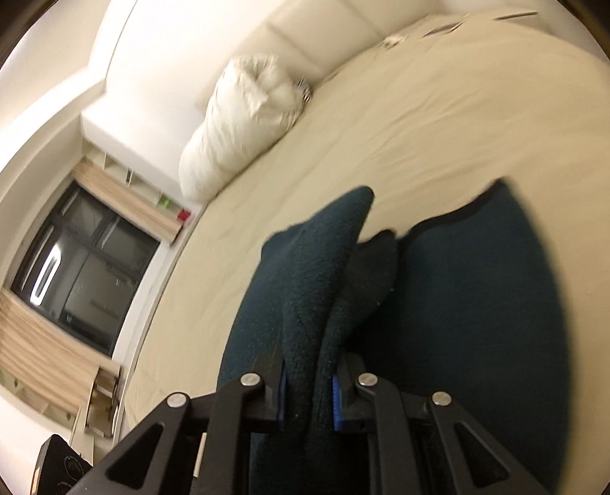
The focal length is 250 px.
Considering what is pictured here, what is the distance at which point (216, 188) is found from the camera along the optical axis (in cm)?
127.9

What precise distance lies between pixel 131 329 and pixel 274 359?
109.67 inches

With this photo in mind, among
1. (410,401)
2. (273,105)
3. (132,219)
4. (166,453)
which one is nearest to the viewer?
(166,453)

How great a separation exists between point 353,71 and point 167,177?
1.885 metres

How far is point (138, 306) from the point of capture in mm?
2169

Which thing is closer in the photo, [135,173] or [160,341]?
[160,341]

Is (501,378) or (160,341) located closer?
(501,378)

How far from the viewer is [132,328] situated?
6.655 ft

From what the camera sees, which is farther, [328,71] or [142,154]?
[142,154]

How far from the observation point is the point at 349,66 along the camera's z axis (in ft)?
3.394

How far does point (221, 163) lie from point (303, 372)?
1.212m

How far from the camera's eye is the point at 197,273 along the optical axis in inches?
28.95

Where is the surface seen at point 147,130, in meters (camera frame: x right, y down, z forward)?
(-1.564, -1.210, 1.877)

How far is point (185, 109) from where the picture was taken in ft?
5.740

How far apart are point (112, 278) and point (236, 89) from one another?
8.170 ft

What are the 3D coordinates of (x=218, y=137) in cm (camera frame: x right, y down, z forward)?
(-39.8, -52.1, 101.5)

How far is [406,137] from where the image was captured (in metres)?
0.306

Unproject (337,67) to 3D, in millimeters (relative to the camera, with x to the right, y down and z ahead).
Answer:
(194, -1127, 1214)

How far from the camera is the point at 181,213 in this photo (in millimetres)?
2543

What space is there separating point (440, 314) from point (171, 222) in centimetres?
292.6

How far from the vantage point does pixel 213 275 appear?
1.947 feet

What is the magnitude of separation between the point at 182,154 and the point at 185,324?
1157mm

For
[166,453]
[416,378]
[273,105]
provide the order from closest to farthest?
[166,453] < [416,378] < [273,105]
